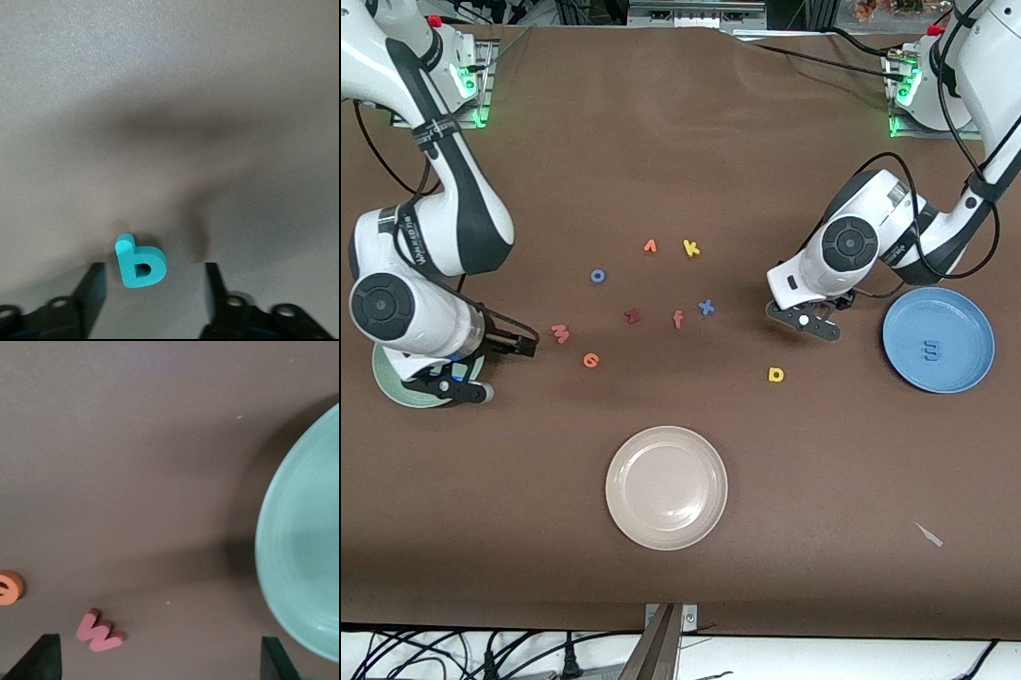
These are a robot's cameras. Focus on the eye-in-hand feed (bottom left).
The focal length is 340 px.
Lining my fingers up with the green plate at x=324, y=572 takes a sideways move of 109 mm right.
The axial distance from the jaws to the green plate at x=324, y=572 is 76 mm.
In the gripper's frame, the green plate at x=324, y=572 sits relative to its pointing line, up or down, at 14 mm up.
